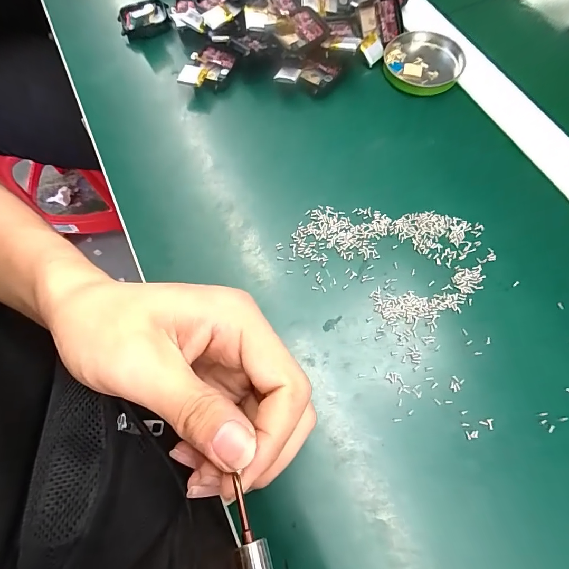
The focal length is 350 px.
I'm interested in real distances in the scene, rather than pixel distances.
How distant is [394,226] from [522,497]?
173 millimetres

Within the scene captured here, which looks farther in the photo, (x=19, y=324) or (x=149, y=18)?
(x=149, y=18)

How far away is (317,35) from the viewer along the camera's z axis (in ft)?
0.913

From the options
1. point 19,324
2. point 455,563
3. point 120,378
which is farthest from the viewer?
point 19,324

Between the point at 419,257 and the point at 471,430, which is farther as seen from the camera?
the point at 419,257

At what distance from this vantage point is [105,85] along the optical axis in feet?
1.014

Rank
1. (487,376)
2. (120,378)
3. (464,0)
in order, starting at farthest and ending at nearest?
(464,0) → (487,376) → (120,378)

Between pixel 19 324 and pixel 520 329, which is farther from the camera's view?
pixel 19 324

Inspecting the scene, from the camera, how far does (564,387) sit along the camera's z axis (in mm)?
204

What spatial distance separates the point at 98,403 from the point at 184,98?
257 mm

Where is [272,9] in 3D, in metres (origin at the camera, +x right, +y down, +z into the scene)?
(-0.010, -0.236, 0.296)

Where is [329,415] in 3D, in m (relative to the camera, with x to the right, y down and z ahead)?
(0.026, 0.077, 0.204)

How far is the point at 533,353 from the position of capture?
21.2cm

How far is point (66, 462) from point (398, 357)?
0.244m

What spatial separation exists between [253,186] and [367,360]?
0.775 feet

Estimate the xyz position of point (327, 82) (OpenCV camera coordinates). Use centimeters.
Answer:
(3.6, -17.0, 29.1)

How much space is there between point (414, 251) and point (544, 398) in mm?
115

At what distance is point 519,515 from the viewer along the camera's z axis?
18.2cm

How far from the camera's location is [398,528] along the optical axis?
182mm

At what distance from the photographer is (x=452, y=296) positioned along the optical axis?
0.225 metres

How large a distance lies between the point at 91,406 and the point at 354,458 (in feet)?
0.629

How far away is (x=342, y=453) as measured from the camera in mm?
197

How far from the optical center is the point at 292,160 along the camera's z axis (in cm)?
34.3
